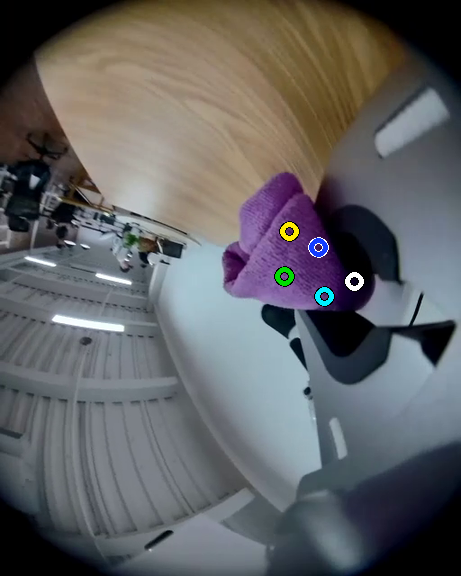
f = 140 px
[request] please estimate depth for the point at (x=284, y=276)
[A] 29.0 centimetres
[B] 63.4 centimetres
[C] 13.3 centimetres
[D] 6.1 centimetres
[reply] [D] 6.1 centimetres
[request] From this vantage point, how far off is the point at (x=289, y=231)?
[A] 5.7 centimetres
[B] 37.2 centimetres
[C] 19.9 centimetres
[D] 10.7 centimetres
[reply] [A] 5.7 centimetres
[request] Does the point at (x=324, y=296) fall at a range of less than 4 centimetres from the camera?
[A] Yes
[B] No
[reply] [B] No
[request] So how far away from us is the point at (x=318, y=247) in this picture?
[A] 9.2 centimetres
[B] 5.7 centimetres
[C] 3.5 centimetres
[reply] [B] 5.7 centimetres
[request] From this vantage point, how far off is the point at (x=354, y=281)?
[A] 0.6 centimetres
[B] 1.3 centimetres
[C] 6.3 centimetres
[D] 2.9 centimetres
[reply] [C] 6.3 centimetres
